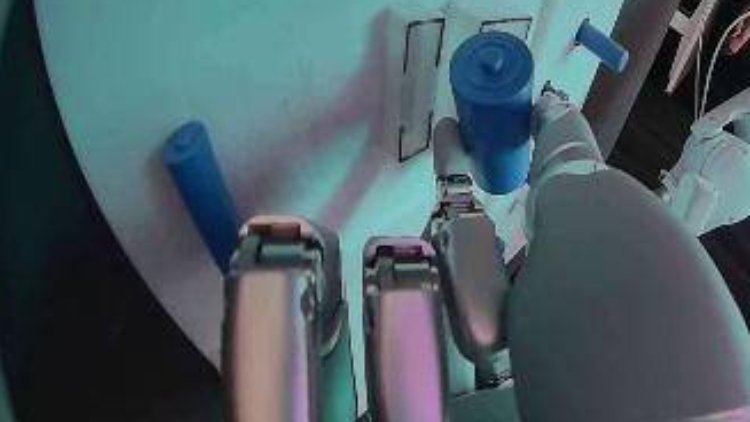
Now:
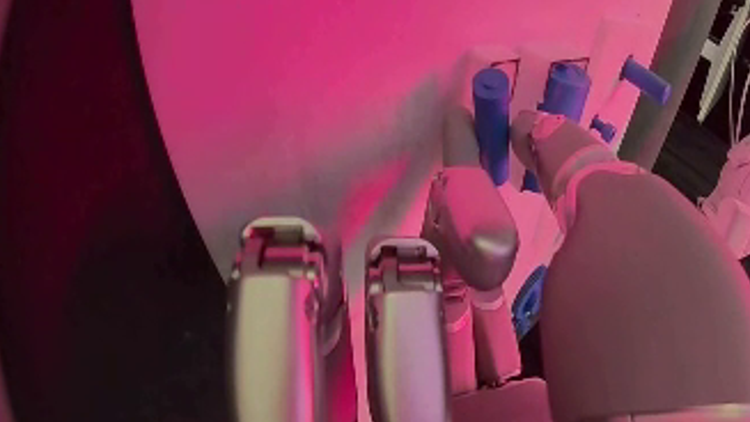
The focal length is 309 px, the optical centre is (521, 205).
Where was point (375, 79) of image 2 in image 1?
[275, 47]
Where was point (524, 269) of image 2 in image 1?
hidden
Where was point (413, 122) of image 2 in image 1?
[326, 92]
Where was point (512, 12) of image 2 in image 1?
out of view
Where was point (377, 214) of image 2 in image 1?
[293, 192]
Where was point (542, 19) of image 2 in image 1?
out of view
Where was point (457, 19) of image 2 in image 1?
out of view
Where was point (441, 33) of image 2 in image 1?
out of view
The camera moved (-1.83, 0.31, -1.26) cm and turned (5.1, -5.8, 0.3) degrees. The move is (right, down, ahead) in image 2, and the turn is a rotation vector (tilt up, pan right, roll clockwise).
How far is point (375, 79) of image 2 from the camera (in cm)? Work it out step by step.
Same point in image 1: (275, 47)
Lens distortion: too large to triangulate
Depth ≈ 9.8 cm
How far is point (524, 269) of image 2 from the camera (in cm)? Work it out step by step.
Same point in image 1: hidden, so can't triangulate
Depth ≈ 31.6 cm
